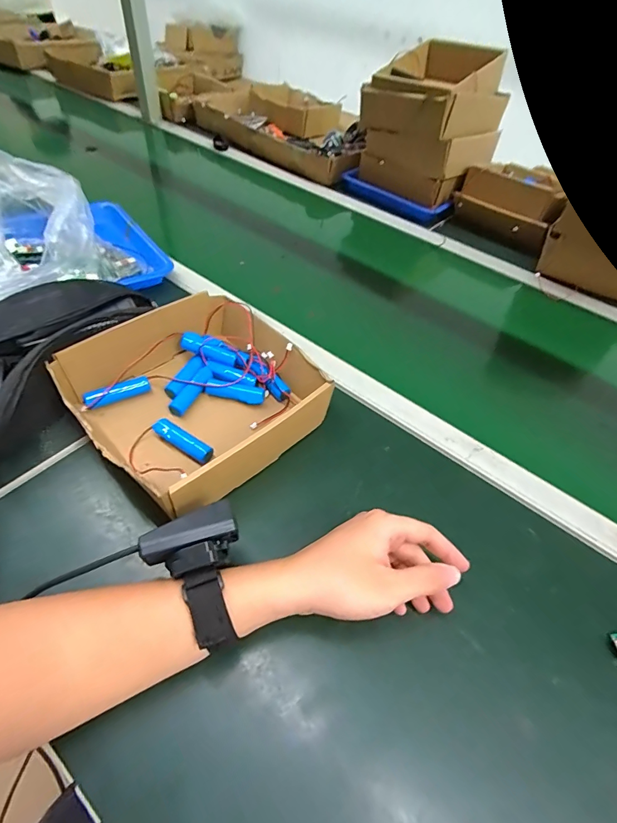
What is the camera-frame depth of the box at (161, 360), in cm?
43.6
